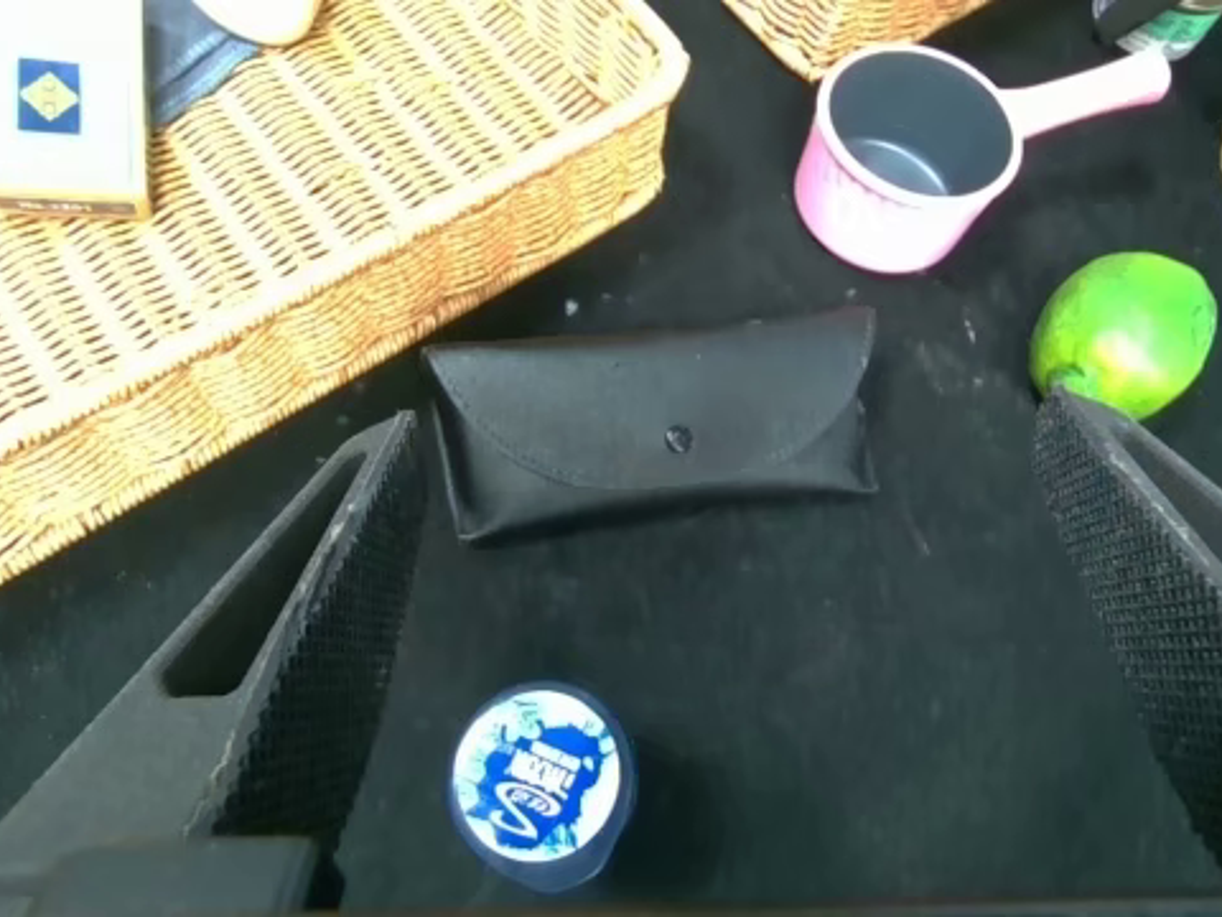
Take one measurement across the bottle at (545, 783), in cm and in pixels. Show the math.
True span ≈ 4.7 cm
Edge pixels: (459, 740), (627, 825)
Span in pixels = √((627 − 459)² + (825 − 740)²) = 188 px
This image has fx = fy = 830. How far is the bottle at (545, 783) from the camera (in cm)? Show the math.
Distance from the camera = focal length × true span ÷ span in pixels = 830 × 4.7 ÷ 188 = 20.8 cm
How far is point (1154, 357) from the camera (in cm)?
31.1
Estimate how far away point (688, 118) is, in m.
0.397
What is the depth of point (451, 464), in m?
0.304
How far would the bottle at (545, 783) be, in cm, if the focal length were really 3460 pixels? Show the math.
Distance from the camera = focal length × true span ÷ span in pixels = 3460 × 4.7 ÷ 188 = 86.5 cm
